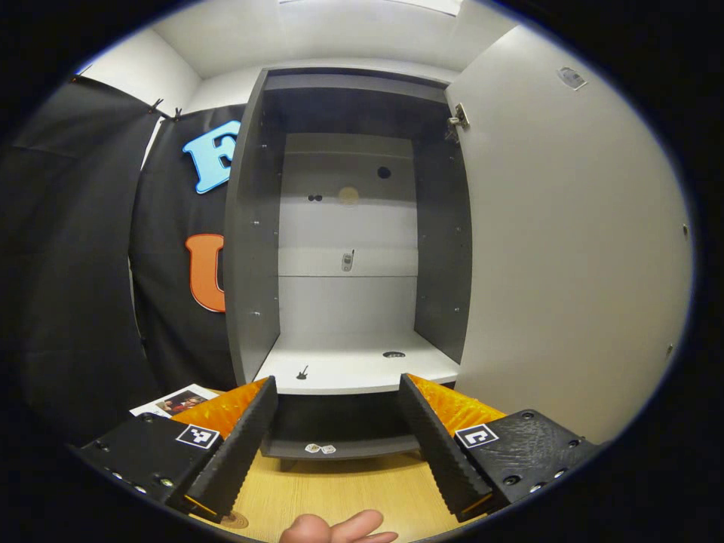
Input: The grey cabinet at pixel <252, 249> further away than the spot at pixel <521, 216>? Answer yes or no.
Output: yes
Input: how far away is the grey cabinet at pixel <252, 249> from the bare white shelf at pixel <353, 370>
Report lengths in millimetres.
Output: Approximately 279mm.
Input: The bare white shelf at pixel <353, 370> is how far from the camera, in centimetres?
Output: The depth is 37.3cm.
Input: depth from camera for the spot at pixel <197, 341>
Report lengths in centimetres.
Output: Its depth is about 66.4cm.
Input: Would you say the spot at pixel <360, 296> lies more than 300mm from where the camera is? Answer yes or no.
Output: yes
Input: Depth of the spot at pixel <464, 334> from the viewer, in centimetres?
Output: 37.1cm, roughly.
